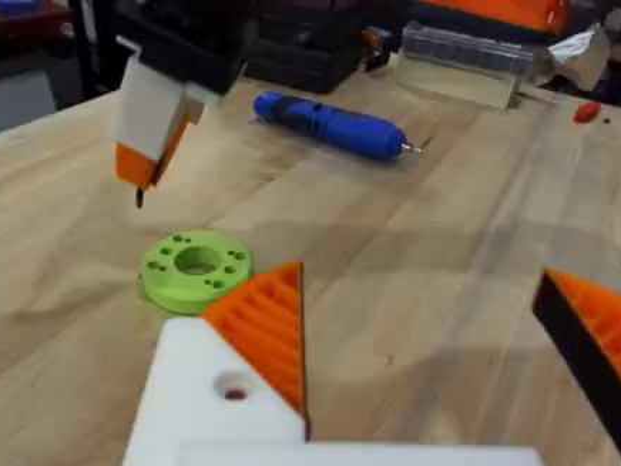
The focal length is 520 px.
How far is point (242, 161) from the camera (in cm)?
60.2
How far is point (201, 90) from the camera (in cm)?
28.0
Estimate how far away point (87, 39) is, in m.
2.587
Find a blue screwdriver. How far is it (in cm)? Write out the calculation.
Location: (356, 133)
Opposite edges: (253, 103), (419, 150)
Span in the image = sqrt((419 - 253)**2 + (150 - 103)**2) = 173 px
Physical span ~ 22.3 cm
Distance = focal length * physical span / span in the image = 520 * 22.3 / 173 = 67.0 cm
